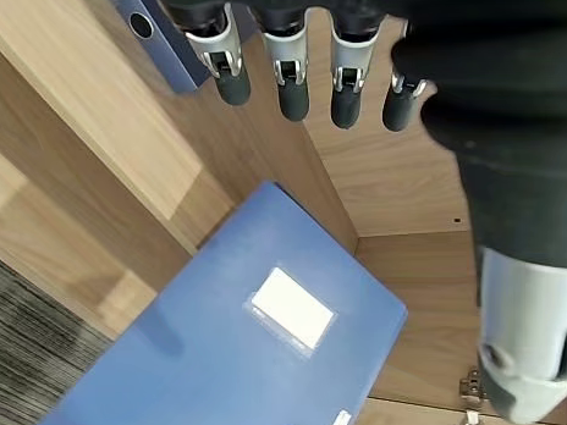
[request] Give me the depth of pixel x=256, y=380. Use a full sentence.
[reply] Pixel x=256, y=380 appears at a camera distance of 37.4 cm.
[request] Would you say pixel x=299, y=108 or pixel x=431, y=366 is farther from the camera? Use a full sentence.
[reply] Looking at pixel x=299, y=108 and pixel x=431, y=366, the one further back is pixel x=431, y=366.
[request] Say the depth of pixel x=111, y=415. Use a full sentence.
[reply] In this image, the depth of pixel x=111, y=415 is roughly 32.4 cm.
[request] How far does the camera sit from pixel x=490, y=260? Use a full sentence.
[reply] In this image, the depth of pixel x=490, y=260 is roughly 6.5 cm.
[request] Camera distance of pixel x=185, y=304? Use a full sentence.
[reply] The depth of pixel x=185, y=304 is 37.2 cm.
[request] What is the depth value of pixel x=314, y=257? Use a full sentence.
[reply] The photo places pixel x=314, y=257 at a depth of 43.7 cm.
